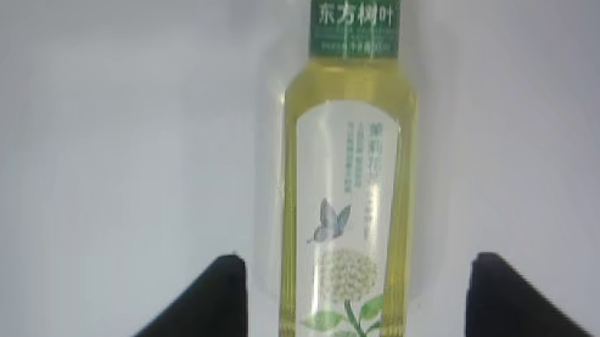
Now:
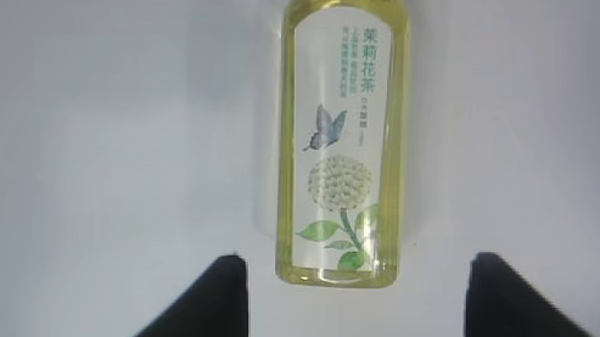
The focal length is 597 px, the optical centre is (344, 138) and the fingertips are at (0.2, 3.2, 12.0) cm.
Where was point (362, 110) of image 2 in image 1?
[367, 204]
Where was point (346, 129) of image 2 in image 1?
[350, 223]
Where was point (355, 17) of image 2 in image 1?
[361, 112]
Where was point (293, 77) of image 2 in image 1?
[296, 167]
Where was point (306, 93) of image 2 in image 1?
[309, 185]
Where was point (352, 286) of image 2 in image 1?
out of view
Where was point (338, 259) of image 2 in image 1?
out of view
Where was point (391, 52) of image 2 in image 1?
[397, 145]
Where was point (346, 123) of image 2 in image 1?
[350, 217]
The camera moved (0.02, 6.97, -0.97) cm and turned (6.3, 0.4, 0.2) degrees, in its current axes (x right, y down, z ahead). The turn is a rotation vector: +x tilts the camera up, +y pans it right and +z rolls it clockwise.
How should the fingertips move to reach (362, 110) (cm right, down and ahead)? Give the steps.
Same point in image 1: (367, 204)
Lens distortion: small
With the camera's turn undone = (367, 204) rotated by (-6.3, -0.4, -0.2) degrees = (364, 271)
Parallax in y = 271 - 110 = 161 px
Pixels from centre = 271 - 138 = 133 px
Depth = (focal length * move down - pixels from centre * move ahead) / parallax = (597 * 6.97 - 133 * (-0.97)) / 161 = (4161.09 - (-129.01)) / 161 = 4290.1 / 161 = 26.6 cm
Right of the camera = (x - centre x) * depth / focal length = (362 - 344) * 26.6 / 597 = 0.8 cm
Down from the camera = (y - centre y) * depth / focal length = (110 - 138) * 26.6 / 597 = -1.2 cm
Offset = (right, down, depth) - fingertips = (0.8, -1.2, 26.6) - (0.2, 3.2, 12.0) = (0.6, -4.4, 14.6) cm
Would closing now pinch that exact spot? no
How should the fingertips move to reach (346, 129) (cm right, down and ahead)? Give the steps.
Same point in image 1: (350, 223)
Lens distortion: small
With the camera's turn undone = (350, 223) rotated by (-6.3, -0.4, -0.2) degrees = (346, 291)
Parallax in y = 291 - 129 = 162 px
Pixels from centre = 291 - 138 = 153 px
Depth = (focal length * move down - pixels from centre * move ahead) / parallax = (597 * 6.97 - 153 * (-0.97)) / 162 = (4161.09 - (-148.41)) / 162 = 4309.5 / 162 = 26.6 cm
Right of the camera = (x - centre x) * depth / focal length = (346 - 344) * 26.6 / 597 = 0.1 cm
Down from the camera = (y - centre y) * depth / focal length = (129 - 138) * 26.6 / 597 = -0.4 cm
Offset = (right, down, depth) - fingertips = (0.1, -0.4, 26.6) - (0.2, 3.2, 12.0) = (-0.1, -3.6, 14.6) cm
Would closing now pinch that exact spot? no
